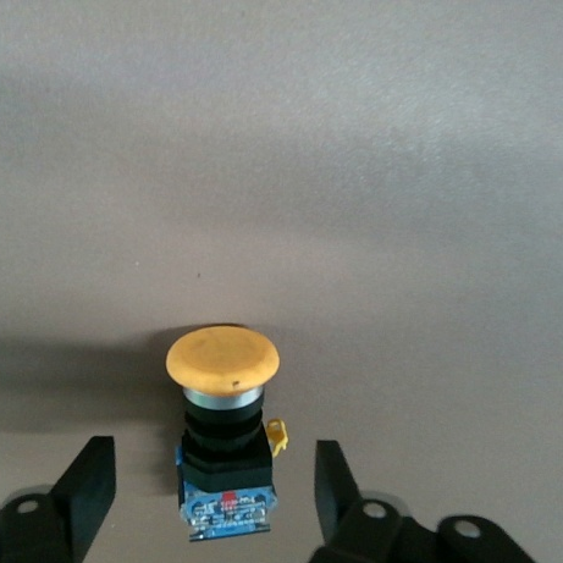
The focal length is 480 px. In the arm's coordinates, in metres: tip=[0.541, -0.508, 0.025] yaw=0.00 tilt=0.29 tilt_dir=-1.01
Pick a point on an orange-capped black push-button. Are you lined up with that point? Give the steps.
Orange-capped black push-button: pixel (224, 421)
Going straight down, the gripper lands at: (214, 475)
Gap right in the picture ≈ 0.004 m
Gap up in the picture ≈ 0.022 m
Picture right, in the arm's axes = (cos(yaw), sin(yaw)) = (cos(0.00), sin(0.00)) = (1.000, 0.000)
Picture up, in the arm's axes = (-sin(yaw), cos(yaw)) = (0.000, 1.000)
Move = gap right * picture right + gap up * picture up = 0.004 * (1.000, 0.000) + 0.022 * (0.000, 1.000) = (0.004, 0.022) m
New position = tip + move = (0.541, -0.508) + (0.004, 0.022) = (0.545, -0.486) m
Distance to move = sqrt(0.004^2 + 0.022^2) = 0.022 m
Lined up (within 0.02 m)? 0.022 >= 0.02, so no
